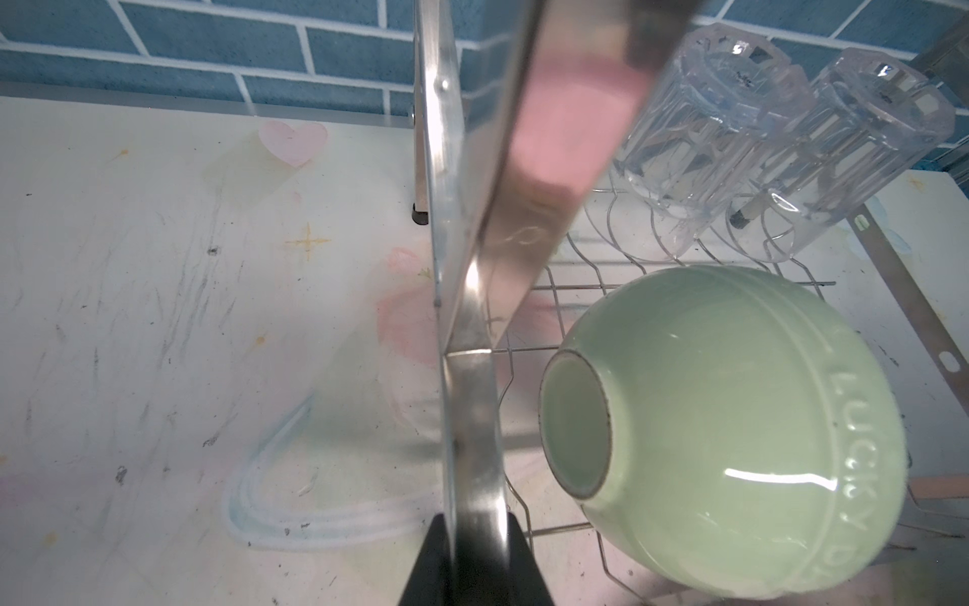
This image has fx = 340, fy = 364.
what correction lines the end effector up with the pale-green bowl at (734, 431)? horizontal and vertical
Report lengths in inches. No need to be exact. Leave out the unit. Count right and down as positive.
(3, -1)

